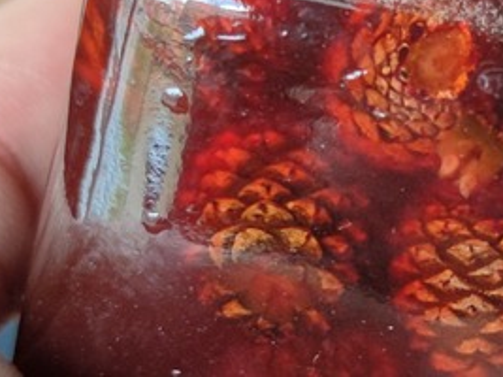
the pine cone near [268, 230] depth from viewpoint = 5.8 inches
